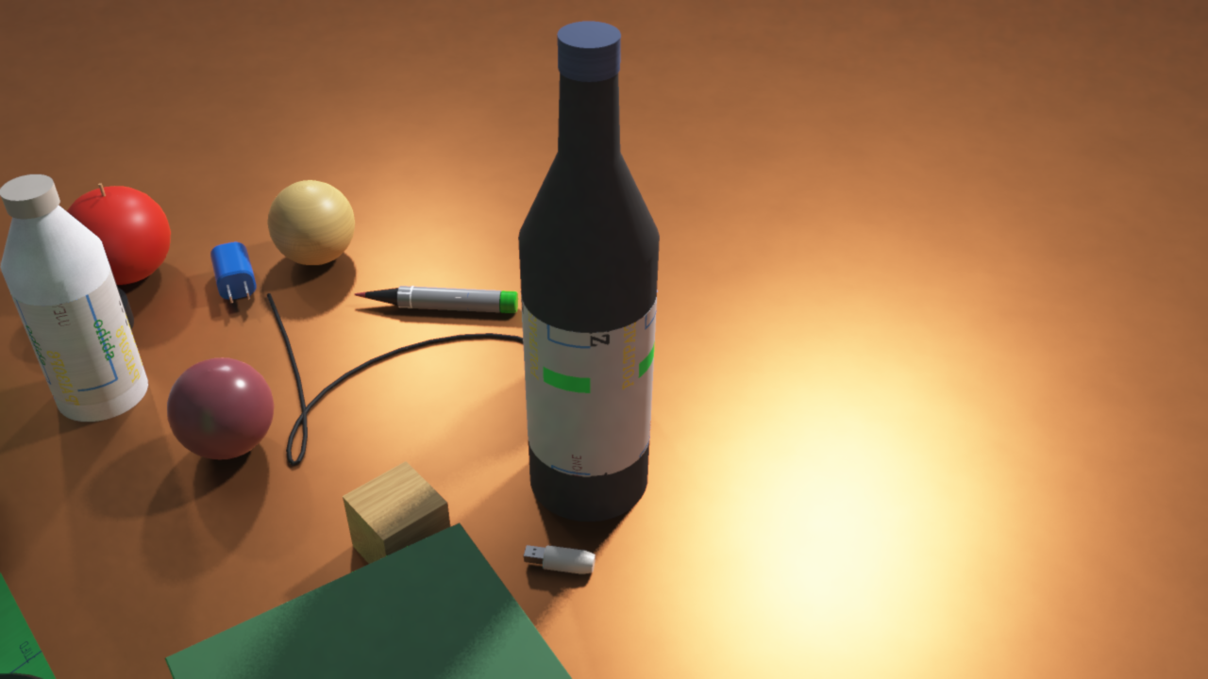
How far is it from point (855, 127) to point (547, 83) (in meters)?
0.313

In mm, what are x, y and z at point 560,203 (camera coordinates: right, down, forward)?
(-22, -69, 565)

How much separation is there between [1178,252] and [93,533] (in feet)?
2.759

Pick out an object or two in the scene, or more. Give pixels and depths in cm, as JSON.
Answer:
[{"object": "plug", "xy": [561, 558], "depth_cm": 65.2}, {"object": "bottle", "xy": [589, 298], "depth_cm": 58.0}]

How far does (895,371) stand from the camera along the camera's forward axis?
0.802 meters

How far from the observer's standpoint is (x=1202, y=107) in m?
1.117

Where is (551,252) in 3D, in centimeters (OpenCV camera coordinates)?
(-2.7, -4.5, 57.3)

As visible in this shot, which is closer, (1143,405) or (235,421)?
(235,421)

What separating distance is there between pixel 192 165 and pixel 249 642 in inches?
22.62

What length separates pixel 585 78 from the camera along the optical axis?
20.71 inches

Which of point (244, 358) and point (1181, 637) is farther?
point (244, 358)

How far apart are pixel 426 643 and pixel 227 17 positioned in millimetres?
928

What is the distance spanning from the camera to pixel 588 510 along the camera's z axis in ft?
2.242

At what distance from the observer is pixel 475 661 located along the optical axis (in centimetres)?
56.4

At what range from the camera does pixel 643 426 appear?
66.3cm

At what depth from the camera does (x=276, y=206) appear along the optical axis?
0.860 meters

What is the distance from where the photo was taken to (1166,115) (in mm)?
1104

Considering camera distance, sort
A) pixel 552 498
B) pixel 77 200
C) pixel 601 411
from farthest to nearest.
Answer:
1. pixel 77 200
2. pixel 552 498
3. pixel 601 411
